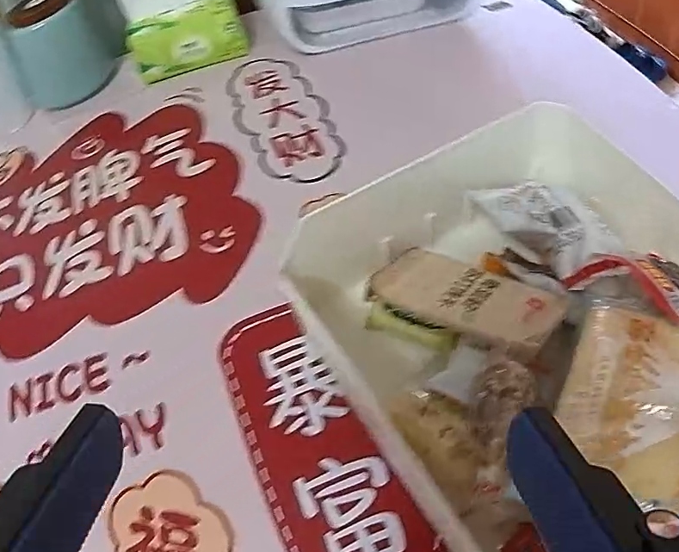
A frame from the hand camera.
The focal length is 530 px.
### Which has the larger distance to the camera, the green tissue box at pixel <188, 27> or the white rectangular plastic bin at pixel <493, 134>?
the green tissue box

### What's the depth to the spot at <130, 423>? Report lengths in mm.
332 mm

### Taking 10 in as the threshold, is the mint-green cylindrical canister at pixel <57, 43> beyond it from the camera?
yes

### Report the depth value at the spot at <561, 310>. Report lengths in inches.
11.8 in

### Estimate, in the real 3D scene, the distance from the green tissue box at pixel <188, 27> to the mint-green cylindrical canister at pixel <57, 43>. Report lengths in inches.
6.1 in

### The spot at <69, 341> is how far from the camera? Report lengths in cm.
37.5 cm

